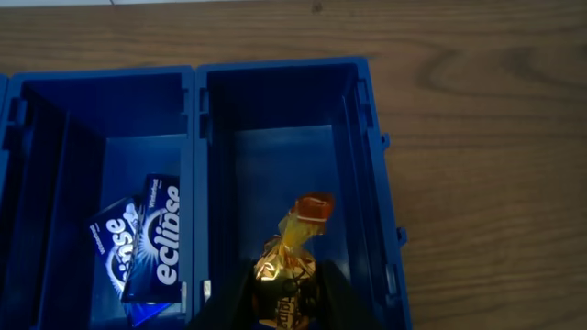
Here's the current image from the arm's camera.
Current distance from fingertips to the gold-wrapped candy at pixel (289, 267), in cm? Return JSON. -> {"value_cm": 1.9}
